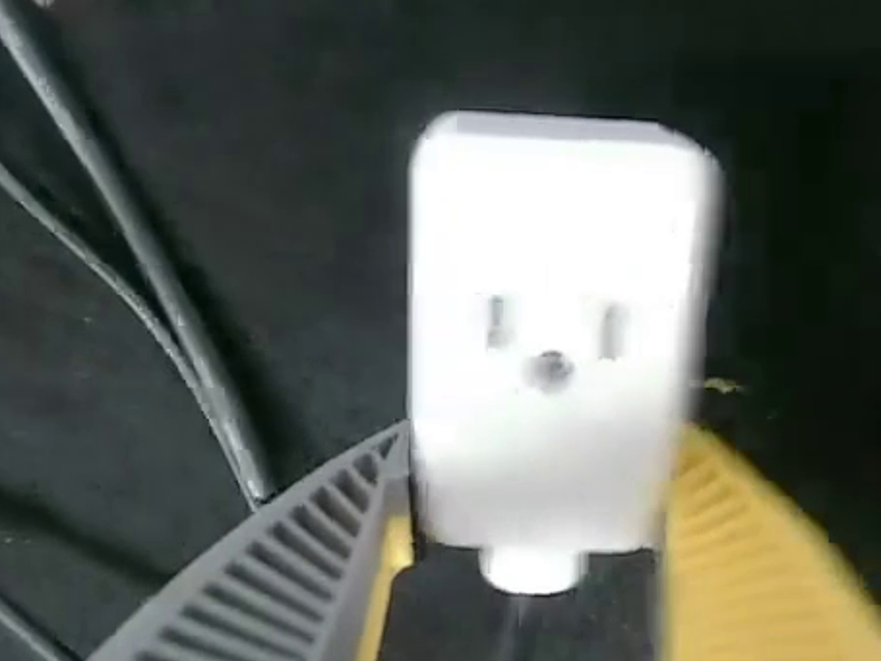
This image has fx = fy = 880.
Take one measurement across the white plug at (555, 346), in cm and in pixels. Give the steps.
True span ≈ 6.2 cm
Edges: (544, 591), (567, 119)
Apparent span = sqrt((567 - 544)^2 + (591 - 119)^2) = 473 px
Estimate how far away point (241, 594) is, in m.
0.093
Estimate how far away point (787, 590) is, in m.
0.094
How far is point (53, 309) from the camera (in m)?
0.162
